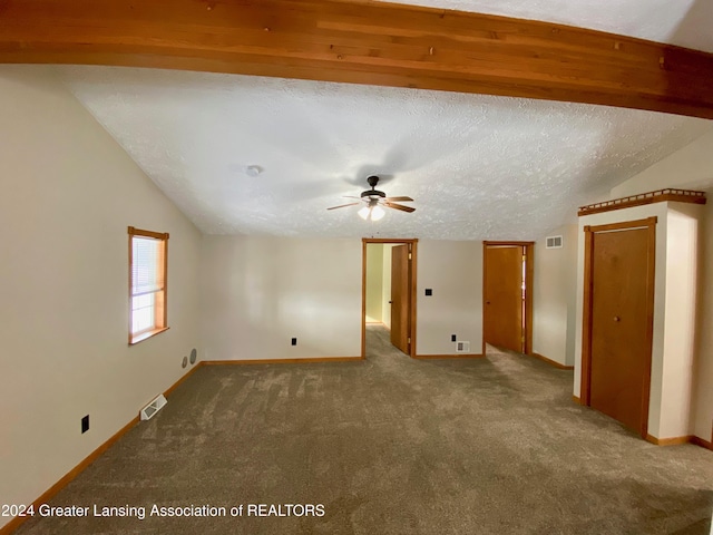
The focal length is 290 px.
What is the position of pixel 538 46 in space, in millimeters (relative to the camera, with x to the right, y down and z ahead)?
(935, -1135, 1513)

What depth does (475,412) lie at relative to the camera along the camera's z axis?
10.2ft

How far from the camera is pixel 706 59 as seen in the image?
171cm

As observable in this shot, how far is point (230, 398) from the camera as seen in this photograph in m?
3.40

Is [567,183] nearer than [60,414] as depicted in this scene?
No

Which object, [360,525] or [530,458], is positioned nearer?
[360,525]

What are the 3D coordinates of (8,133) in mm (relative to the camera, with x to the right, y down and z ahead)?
(-1975, -762, 1672)

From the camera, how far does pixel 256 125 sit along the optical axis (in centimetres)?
228

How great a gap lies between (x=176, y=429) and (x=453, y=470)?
2467 millimetres

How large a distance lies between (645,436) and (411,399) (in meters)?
2.12

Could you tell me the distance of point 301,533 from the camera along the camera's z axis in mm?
1707

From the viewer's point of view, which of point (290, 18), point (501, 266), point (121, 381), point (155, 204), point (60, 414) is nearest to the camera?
point (290, 18)

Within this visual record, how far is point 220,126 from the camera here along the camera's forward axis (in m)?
2.30

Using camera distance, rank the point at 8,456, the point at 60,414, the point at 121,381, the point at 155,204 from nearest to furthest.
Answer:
the point at 8,456 < the point at 60,414 < the point at 121,381 < the point at 155,204

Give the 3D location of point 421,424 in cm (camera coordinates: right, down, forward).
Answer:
(64, 153, 289)

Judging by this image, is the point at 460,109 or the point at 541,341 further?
the point at 541,341

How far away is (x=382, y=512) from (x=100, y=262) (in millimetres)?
2788

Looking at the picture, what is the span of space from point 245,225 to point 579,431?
4549 millimetres

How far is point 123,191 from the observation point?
2.64 meters

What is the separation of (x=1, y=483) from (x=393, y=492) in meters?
2.28

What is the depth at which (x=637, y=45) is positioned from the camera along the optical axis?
1.61m

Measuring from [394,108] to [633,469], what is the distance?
3267 millimetres

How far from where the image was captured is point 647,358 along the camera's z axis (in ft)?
8.75
